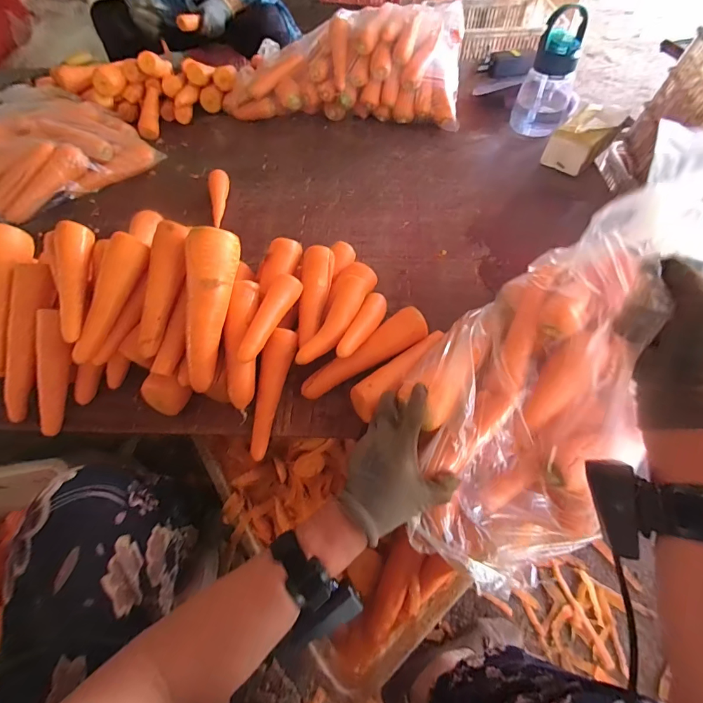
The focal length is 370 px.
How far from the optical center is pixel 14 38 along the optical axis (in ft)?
5.116

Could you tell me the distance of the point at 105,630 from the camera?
1.203 feet

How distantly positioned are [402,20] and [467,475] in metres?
0.955

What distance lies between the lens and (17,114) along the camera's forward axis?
806 millimetres

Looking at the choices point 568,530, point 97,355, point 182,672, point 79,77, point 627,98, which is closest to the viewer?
point 182,672

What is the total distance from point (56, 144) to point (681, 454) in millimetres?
1069

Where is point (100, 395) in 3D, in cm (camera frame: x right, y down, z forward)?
(-37.0, 6.3, 55.5)

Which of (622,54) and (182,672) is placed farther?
(622,54)

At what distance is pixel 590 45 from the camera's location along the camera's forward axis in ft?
5.575

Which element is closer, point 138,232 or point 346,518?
point 346,518

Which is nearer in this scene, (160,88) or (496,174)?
(496,174)

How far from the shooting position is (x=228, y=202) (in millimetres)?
766

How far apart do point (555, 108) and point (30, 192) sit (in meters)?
1.142

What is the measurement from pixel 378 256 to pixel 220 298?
31.2 cm

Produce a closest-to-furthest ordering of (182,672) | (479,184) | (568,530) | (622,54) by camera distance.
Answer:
(182,672), (568,530), (479,184), (622,54)

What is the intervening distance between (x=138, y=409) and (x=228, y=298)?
218 millimetres

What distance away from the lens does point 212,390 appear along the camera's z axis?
0.518m

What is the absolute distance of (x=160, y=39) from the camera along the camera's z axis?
1065 mm

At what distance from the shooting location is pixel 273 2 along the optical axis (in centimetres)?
122.7

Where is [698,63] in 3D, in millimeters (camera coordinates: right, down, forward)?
(662, -550, 679)

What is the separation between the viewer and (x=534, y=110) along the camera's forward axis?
34.11 inches

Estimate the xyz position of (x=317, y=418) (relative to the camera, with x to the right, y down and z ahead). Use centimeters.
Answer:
(-5.0, 9.5, 54.1)

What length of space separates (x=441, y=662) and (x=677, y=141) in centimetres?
75.7
